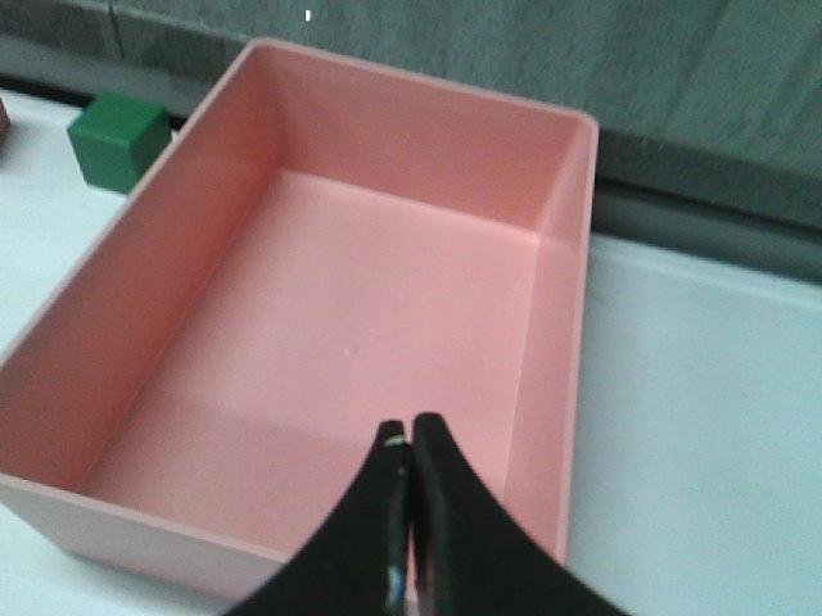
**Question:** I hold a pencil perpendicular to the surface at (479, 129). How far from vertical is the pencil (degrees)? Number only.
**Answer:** 87

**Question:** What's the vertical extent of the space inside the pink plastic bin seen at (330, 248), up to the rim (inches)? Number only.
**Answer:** 3.9

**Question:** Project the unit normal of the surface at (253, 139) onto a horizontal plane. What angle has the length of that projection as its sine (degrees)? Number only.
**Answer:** 85

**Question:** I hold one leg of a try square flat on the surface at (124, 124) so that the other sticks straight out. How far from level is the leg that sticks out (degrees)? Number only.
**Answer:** 89

